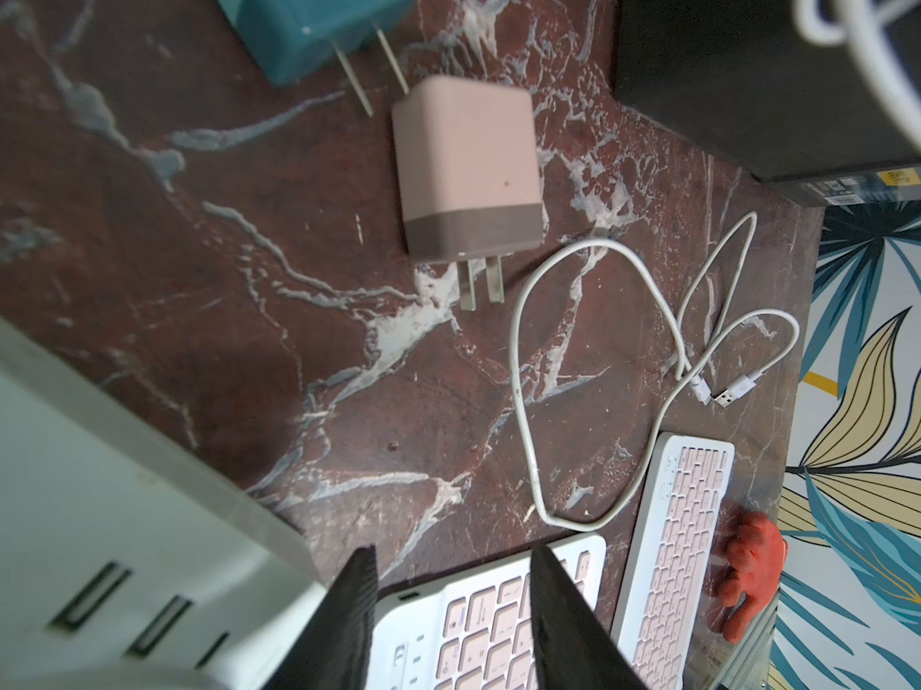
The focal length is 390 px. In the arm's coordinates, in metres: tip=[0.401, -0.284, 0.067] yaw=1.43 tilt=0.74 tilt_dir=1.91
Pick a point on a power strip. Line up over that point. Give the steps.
Power strip: pixel (48, 477)
Going straight down, the gripper lands at: (366, 488)
Error right in the picture ≈ -0.068 m
Error up in the picture ≈ 0.034 m
Picture right, in the arm's axes = (cos(yaw), sin(yaw)) = (cos(1.43), sin(1.43)) = (0.140, 0.990)
Picture up, in the arm's axes = (-sin(yaw), cos(yaw)) = (-0.990, 0.140)
Move = error right × picture right + error up × picture up = -0.068 × (0.140, 0.990) + 0.034 × (-0.990, 0.140) = (-0.043, -0.063) m
New position = tip + move = (0.401, -0.284) + (-0.043, -0.063) = (0.358, -0.347) m
Distance to move = √((-0.043)² + (-0.063)²) = 0.076 m
Lined up before moving (within 0.02 m)? 0.076 ≥ 0.02, so no
